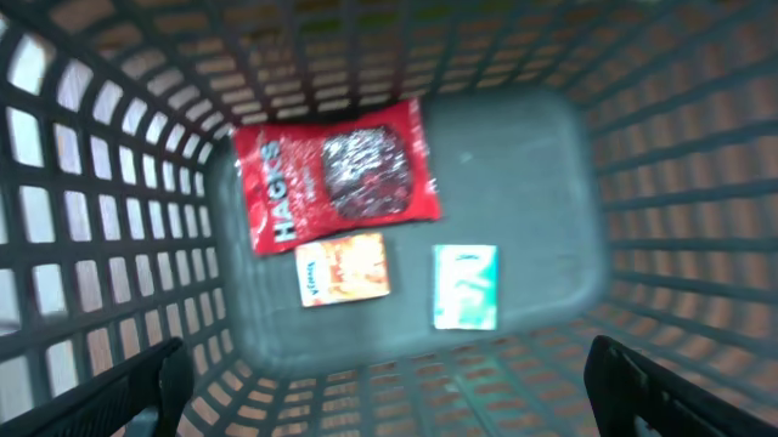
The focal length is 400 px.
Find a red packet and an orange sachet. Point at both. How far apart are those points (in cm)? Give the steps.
Red packet: pixel (334, 176), depth ≈ 33.5 cm
Orange sachet: pixel (343, 270), depth ≈ 34.1 cm
Offset in the image plane ≈ 8.0 cm
Depth offset = 34.1 − 33.5 = 0.6 cm
Distance = √(offset in the image plane² + depth offset²) = √(8.0² + 0.6²) = 8.0 cm
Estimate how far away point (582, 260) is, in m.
0.374
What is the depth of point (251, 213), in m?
0.340
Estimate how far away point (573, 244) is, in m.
0.374
